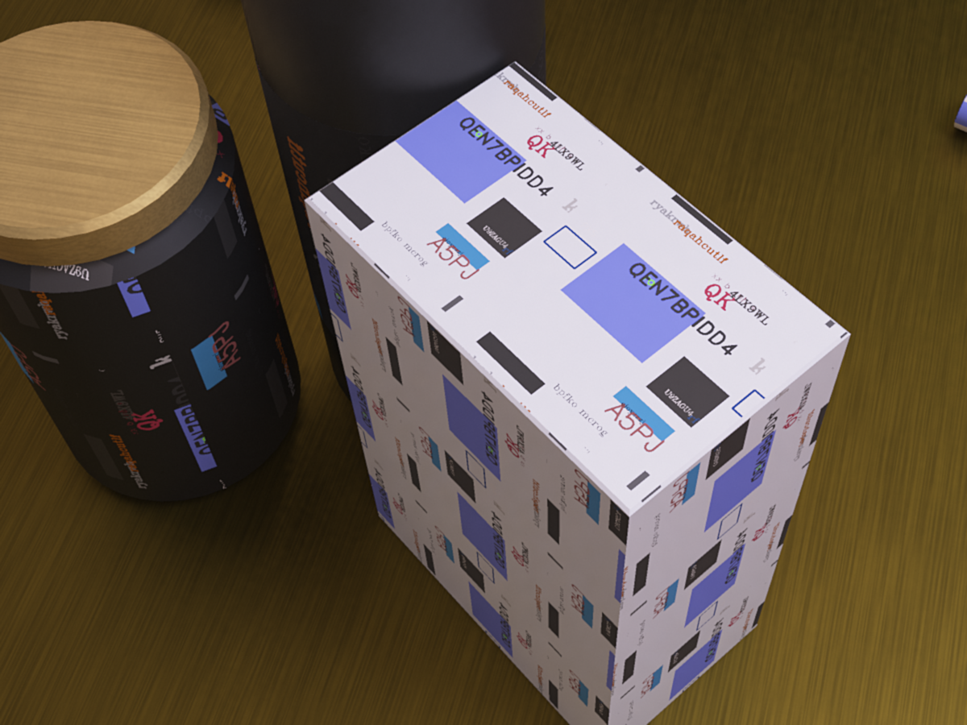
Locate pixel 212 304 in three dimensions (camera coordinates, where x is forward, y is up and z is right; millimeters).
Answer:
(387, 16, -75)

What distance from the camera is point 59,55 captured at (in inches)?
14.71

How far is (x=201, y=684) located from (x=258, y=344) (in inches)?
4.14

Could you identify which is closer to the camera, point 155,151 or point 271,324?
point 155,151

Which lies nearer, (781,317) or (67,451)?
(781,317)

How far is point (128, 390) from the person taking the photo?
39.7 centimetres

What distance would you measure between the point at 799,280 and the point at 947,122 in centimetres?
9.7

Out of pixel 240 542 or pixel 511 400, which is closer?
pixel 511 400

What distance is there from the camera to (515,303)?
0.985ft

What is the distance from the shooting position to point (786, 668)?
423 millimetres

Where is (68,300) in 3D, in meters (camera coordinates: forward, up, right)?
(0.359, 0.016, -0.106)

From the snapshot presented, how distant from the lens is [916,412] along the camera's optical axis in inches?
18.42

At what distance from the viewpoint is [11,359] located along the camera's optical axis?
19.47 inches

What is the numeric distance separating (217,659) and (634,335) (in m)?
0.20

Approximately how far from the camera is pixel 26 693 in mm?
428

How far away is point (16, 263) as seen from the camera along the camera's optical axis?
35.7 centimetres

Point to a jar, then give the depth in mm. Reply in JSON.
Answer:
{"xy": [137, 264], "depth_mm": 358}

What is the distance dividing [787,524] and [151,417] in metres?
0.18
